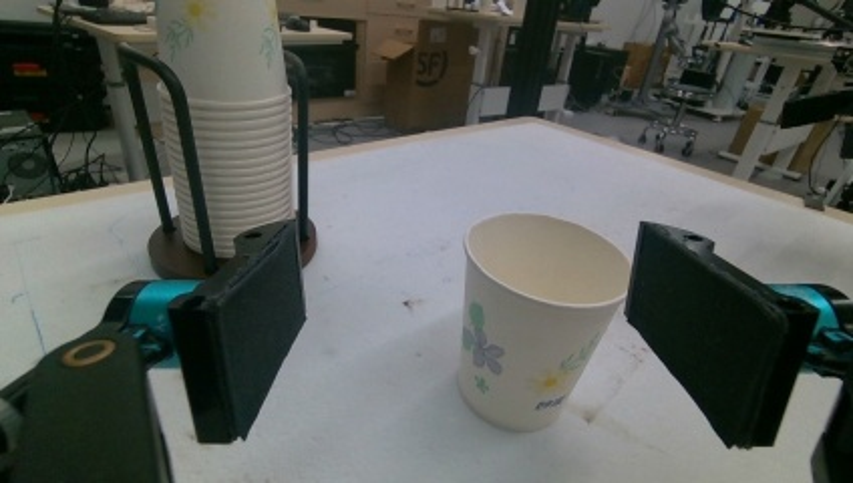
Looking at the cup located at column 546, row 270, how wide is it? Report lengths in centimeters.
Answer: 5.6
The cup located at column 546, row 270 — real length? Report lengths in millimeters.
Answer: 96
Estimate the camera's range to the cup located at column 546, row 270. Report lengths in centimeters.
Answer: 21.6
